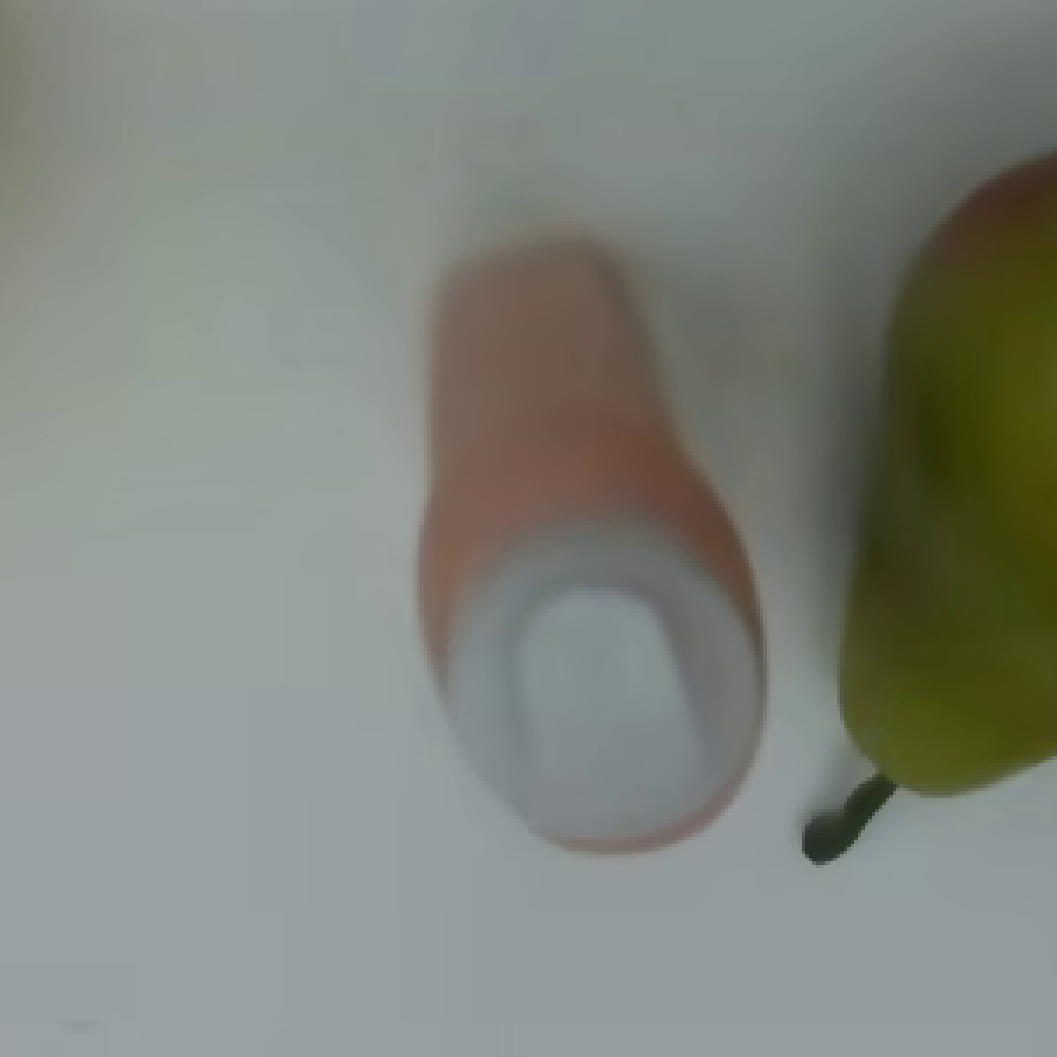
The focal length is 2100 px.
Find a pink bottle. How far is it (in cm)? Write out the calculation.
Pixel: (589, 593)
Edge pixels: (421, 591), (727, 514)
Size in pixels = sqrt((727 - 421)^2 + (591 - 514)^2) = 316 px
True size ≈ 3.1 cm
Depth = focal length * true size / size in pixels = 2100 * 3.1 / 316 = 20.6 cm
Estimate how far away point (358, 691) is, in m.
0.305
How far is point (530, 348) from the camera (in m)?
0.253
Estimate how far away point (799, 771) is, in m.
0.318
